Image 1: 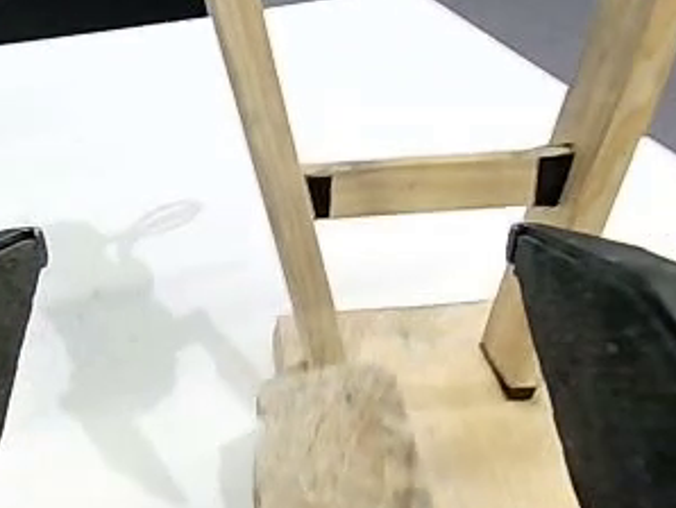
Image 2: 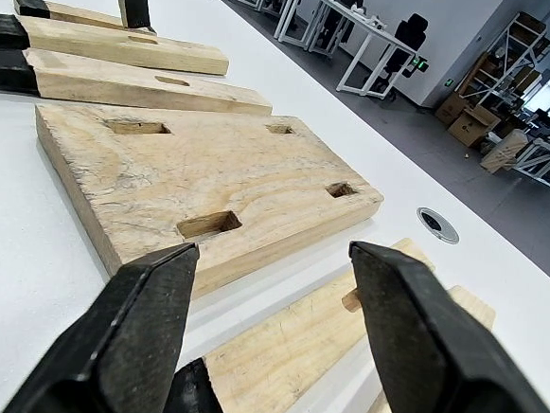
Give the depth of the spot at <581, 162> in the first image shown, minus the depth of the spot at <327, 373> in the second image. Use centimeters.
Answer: 12.4
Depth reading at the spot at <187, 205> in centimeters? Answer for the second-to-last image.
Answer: 49.5
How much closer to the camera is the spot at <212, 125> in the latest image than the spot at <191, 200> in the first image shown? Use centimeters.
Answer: 26.2
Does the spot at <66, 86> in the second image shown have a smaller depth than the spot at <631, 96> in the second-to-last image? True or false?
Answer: true
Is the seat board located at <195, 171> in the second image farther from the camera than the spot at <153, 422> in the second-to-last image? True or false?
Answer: false
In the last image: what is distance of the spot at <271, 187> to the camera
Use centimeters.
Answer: 21.0
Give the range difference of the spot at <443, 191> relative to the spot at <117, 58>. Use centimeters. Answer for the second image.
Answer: 14.5
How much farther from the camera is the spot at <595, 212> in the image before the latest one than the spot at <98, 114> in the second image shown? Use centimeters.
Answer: 9.5
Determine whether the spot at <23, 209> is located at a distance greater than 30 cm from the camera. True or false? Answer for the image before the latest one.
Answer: true
